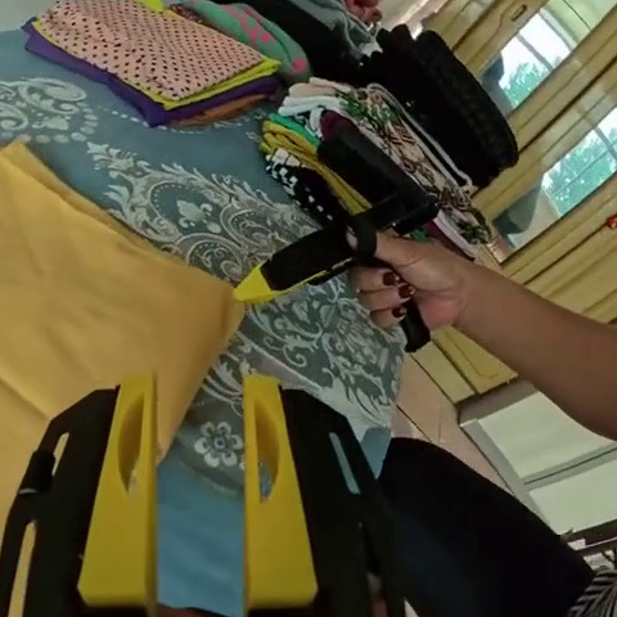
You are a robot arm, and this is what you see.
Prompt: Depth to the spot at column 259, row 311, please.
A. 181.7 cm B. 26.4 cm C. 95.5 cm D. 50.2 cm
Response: D. 50.2 cm

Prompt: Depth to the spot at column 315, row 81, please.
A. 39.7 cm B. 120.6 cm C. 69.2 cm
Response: C. 69.2 cm

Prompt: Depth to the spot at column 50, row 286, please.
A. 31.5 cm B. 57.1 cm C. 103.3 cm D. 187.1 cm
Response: A. 31.5 cm

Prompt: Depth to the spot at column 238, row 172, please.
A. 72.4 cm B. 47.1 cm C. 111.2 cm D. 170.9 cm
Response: A. 72.4 cm

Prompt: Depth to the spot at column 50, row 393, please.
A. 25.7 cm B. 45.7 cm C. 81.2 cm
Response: A. 25.7 cm

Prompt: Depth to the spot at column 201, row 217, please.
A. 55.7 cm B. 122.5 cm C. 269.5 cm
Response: A. 55.7 cm

